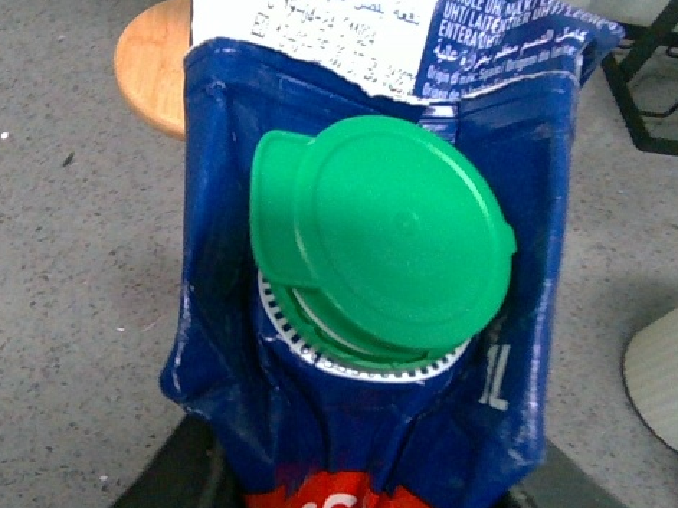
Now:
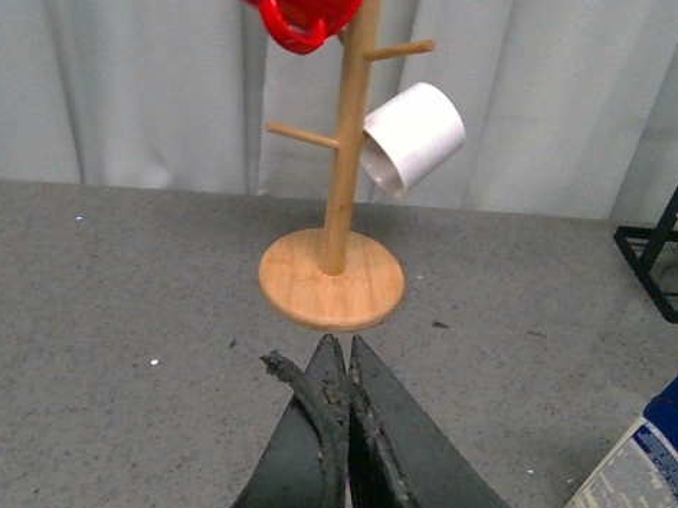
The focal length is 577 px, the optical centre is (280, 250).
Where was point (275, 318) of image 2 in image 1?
[134, 125]
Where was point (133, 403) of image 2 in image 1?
out of view
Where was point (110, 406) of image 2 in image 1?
out of view
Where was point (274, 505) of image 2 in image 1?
on the gripper
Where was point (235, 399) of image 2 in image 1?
[63, 243]
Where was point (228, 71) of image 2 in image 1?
out of view
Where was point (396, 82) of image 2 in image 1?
out of view
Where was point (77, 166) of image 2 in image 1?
out of view
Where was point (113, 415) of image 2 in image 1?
out of view
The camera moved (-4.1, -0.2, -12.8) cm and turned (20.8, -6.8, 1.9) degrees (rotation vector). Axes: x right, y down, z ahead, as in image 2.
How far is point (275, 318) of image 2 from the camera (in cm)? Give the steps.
Same point in image 1: (134, 125)
Lens distortion: small
Corrected for the turn = (134, 125) rotated by (-20.8, 6.8, -1.9) degrees = (206, 341)
Parallax in x = 206 - 275 = -69 px
Pixels from centre = 206 - 280 = -74 px
Depth = (focal length * move right - pixels from centre * move ahead) / parallax = (577 * (-4.1) - (-74) * (-12.8)) / (-69) = (-2365.7 - 947.2) / (-69) = -3312.9 / (-69) = 48.0 cm
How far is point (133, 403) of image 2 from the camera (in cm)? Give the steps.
Same point in image 1: out of view, so can't triangulate
Depth: about 40.3 cm
